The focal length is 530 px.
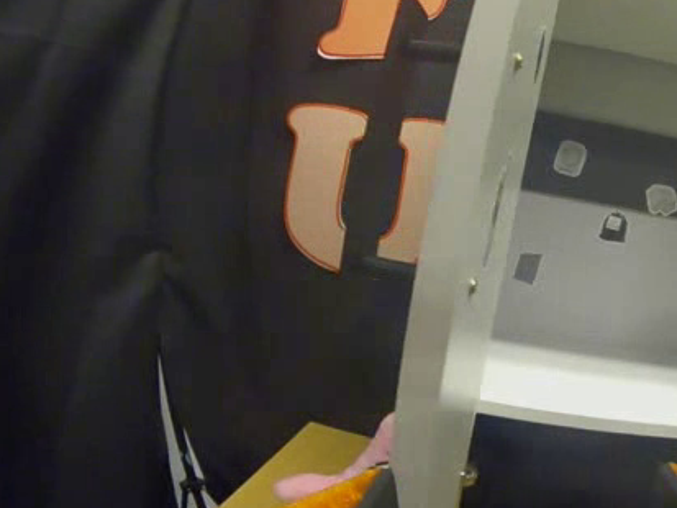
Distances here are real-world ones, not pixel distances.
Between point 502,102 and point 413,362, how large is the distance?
0.108 meters

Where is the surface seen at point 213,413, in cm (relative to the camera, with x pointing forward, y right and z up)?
(106.5, -28.9, -37.7)

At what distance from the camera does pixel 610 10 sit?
0.459 meters

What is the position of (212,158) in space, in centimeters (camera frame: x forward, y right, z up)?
(96.7, -24.8, 19.5)

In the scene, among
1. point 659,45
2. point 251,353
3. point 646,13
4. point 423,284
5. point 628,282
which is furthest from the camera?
point 251,353

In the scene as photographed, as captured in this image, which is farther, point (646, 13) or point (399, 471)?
point (646, 13)

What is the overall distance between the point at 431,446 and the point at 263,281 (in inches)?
32.51

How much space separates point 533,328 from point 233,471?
79.3cm

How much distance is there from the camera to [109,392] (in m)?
0.911

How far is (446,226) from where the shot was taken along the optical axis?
0.168 m

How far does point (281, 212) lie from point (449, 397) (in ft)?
2.591

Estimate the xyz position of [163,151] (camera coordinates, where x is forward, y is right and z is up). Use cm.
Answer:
(96.2, -35.0, 20.8)

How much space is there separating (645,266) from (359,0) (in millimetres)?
735

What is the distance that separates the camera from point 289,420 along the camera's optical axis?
3.338 feet

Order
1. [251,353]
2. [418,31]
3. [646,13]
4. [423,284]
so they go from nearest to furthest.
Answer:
1. [423,284]
2. [646,13]
3. [418,31]
4. [251,353]

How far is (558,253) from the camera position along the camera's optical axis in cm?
64.2

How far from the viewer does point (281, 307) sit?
985 millimetres

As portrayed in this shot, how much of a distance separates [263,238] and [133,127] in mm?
341

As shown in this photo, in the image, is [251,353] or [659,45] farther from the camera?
[251,353]

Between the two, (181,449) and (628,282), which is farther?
(181,449)

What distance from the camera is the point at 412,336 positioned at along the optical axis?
176mm

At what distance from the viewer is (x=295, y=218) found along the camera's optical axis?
954mm

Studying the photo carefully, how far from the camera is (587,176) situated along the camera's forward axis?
0.619 meters
